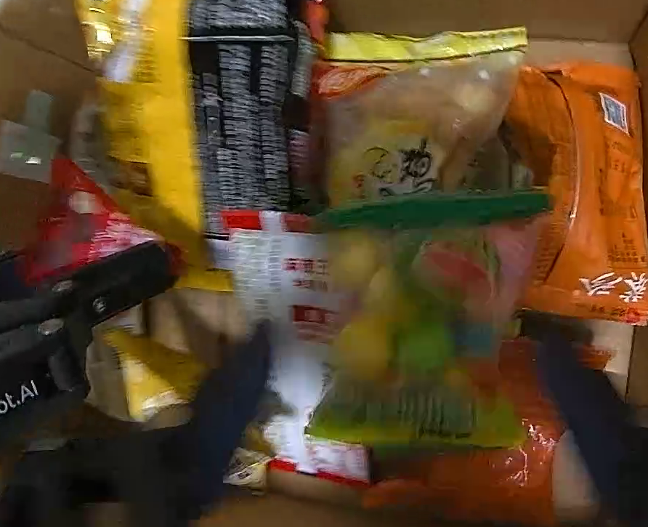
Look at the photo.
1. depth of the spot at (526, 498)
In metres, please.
Roughly 0.154 m from the viewpoint.
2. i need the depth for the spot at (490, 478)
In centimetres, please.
16.0 cm or so.
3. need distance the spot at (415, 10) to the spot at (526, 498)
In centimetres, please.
About 21.2 cm, straight-line.
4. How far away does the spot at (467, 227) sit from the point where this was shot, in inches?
Roughly 5.3 in.
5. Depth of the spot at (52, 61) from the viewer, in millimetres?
227 mm, roughly.
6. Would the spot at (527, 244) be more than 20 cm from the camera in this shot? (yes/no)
no
